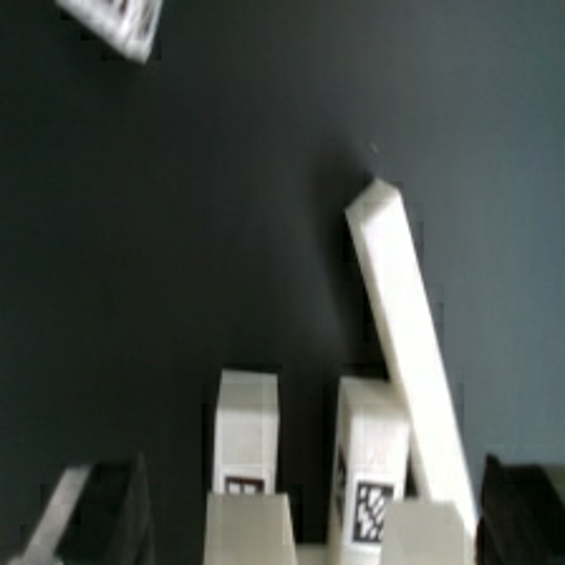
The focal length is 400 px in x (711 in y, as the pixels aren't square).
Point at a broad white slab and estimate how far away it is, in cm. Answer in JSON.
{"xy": [245, 445], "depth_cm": 19.7}
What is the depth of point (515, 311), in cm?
23.8
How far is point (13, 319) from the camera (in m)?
0.203
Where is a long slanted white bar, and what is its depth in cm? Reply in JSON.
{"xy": [377, 220], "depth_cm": 18.9}
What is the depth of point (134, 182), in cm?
20.2
